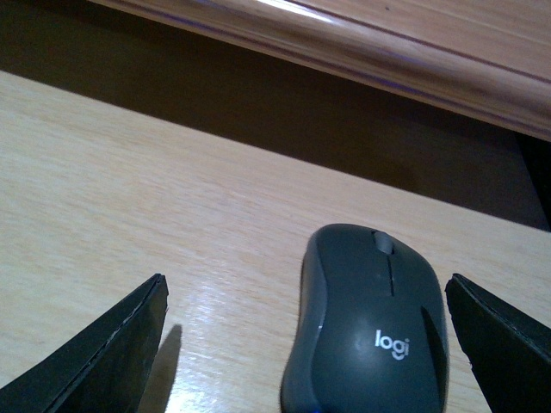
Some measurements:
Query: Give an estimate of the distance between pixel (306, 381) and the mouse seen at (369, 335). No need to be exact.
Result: 1 in
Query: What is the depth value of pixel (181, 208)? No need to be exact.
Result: 6 in
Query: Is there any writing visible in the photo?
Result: Yes, there is writing visible in the photo.
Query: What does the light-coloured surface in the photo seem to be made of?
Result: It seems to be made of wood or a wood-look laminate.
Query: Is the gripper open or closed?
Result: The gripper is open.
